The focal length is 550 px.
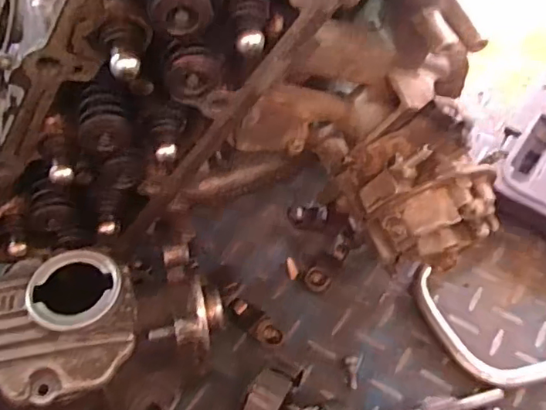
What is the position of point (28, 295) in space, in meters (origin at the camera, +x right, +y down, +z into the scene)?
(-0.150, 0.055, 0.341)

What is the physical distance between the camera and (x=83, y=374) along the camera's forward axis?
1.085ft

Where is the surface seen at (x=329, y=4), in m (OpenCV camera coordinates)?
(0.029, -0.105, 0.278)

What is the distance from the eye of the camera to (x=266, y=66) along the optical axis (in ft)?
1.01

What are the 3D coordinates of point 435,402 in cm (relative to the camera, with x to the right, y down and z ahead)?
(11.2, 13.4, 38.7)

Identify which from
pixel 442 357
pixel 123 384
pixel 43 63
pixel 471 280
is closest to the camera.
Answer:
pixel 43 63

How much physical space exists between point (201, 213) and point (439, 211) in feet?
0.71

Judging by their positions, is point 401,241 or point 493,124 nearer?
point 401,241

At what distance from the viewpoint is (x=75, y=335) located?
1.099 ft

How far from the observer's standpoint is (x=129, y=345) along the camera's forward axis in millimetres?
343

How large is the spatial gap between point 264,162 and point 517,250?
0.798 ft

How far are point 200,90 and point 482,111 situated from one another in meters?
0.43

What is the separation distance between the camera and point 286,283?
0.47m

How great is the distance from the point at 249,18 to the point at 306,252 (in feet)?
0.87

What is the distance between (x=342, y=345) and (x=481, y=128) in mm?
302

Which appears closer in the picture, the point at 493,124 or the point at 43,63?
the point at 43,63

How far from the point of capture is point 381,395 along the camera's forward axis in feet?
1.36

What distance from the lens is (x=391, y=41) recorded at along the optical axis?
1.272 feet

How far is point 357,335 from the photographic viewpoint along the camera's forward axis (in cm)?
44.5

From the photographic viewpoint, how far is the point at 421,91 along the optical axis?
0.42 meters

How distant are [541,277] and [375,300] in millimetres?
152

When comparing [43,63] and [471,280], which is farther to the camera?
[471,280]

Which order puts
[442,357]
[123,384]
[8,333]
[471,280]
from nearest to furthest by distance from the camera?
[8,333] → [123,384] → [442,357] → [471,280]
